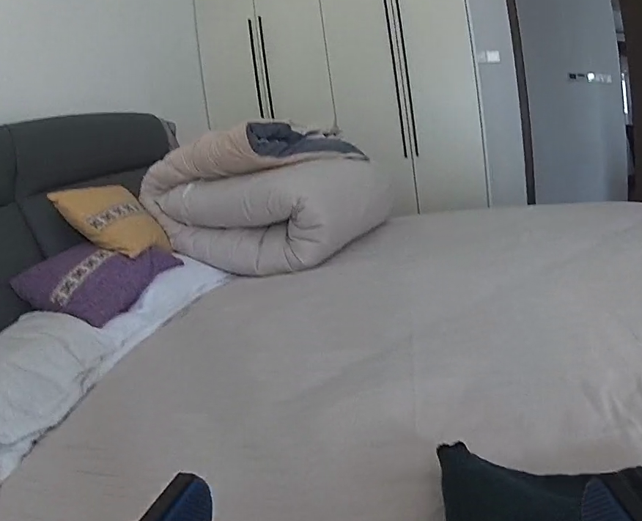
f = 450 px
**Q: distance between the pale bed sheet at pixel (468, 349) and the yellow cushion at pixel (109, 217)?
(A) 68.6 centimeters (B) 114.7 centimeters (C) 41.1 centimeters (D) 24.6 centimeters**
B

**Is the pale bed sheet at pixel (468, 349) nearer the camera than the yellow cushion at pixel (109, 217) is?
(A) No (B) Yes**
B

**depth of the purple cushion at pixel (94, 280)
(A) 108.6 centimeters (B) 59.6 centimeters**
A

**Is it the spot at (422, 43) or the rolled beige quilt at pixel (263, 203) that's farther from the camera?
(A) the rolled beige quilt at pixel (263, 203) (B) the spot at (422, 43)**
B

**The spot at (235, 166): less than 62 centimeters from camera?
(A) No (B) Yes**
A

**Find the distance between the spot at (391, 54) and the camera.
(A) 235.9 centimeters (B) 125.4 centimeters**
A

